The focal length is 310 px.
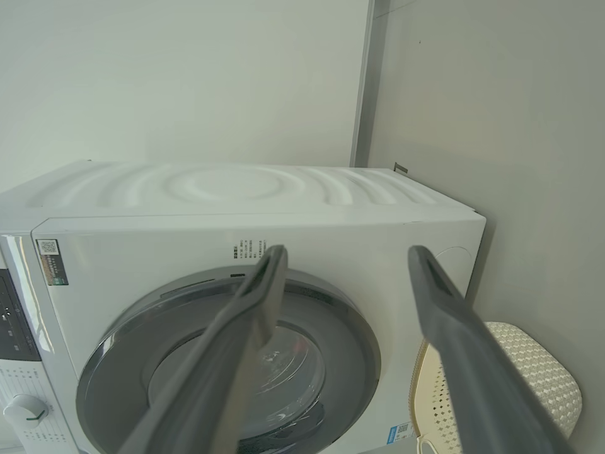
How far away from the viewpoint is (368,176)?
2.676ft

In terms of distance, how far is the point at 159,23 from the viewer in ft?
2.793

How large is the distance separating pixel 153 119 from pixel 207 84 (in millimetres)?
181

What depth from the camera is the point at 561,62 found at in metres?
0.404

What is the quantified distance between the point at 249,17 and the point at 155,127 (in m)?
0.397

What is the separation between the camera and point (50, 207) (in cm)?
46.7

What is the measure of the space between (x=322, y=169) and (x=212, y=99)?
37.4 cm

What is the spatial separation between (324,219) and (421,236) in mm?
168

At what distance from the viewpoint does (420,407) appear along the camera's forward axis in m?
0.566

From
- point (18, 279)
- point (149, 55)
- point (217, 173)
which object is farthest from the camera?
point (149, 55)

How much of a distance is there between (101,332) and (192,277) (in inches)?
6.18

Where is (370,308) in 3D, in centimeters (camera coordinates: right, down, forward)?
(11.9, 14.5, 52.9)

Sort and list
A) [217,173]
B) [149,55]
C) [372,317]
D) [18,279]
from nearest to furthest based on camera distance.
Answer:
[18,279]
[372,317]
[217,173]
[149,55]

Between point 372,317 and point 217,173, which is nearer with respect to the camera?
point 372,317

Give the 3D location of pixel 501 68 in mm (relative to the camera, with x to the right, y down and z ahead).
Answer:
(345, -278, 516)

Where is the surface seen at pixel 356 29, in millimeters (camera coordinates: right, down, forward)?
(158, -574, 922)

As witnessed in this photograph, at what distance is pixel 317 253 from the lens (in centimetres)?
47.4

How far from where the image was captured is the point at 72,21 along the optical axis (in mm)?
821

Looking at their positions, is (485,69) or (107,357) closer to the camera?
(107,357)

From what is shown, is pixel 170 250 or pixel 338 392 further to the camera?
pixel 338 392

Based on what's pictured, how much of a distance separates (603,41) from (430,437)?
68.2 cm

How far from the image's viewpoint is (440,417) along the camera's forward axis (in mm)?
544

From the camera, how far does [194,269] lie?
454 millimetres
